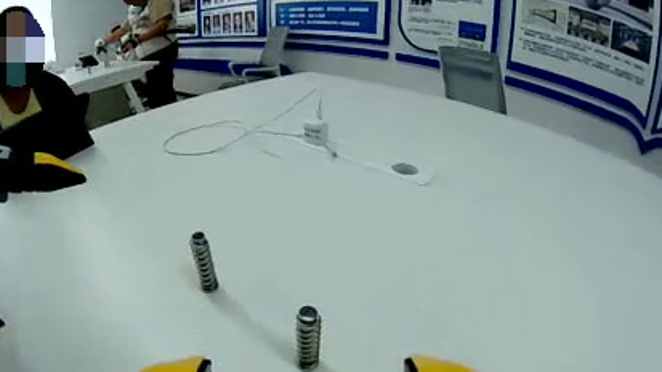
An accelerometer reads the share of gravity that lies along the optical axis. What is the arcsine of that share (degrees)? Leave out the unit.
28
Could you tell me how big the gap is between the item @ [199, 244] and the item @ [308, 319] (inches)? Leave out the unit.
4.1
